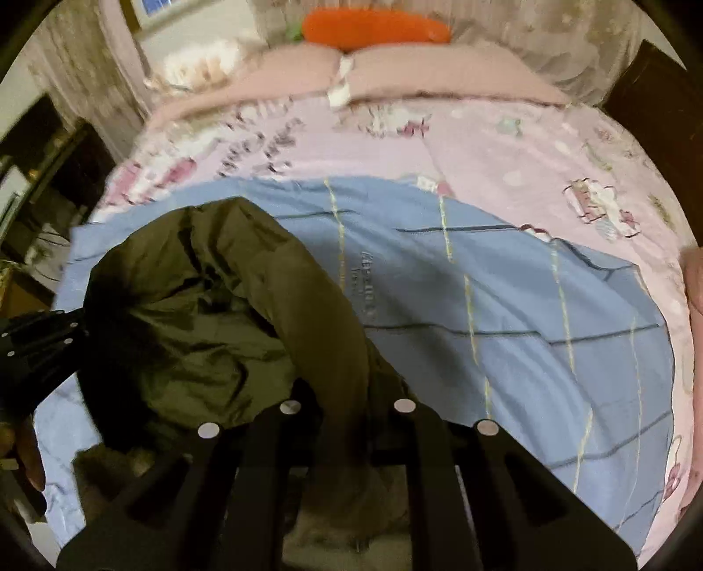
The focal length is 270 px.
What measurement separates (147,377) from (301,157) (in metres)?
0.430

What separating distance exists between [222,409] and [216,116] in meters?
0.766

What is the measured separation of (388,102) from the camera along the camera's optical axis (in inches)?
20.85

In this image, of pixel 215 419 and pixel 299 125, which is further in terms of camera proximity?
pixel 299 125

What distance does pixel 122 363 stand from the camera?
6.32 inches

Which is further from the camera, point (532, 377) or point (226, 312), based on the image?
point (532, 377)

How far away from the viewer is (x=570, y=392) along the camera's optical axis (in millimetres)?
223

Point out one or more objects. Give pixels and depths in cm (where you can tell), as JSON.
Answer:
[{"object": "blue sheet", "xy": [505, 307], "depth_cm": 28.5}, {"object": "orange carrot plush", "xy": [377, 27]}]

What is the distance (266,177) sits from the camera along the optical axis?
42.1 cm

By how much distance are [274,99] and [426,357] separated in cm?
71.8

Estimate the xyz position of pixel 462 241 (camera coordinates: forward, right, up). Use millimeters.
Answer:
(331, 149, 58)

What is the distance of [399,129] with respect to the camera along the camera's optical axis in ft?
1.551

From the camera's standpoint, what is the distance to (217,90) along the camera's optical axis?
1.842 ft

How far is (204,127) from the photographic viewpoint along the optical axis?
57.3 cm

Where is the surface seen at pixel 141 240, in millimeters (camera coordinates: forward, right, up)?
(182, -179, 40)

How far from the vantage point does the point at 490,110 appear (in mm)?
499

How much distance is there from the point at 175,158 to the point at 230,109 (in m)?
0.227

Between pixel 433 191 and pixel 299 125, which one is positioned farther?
pixel 299 125
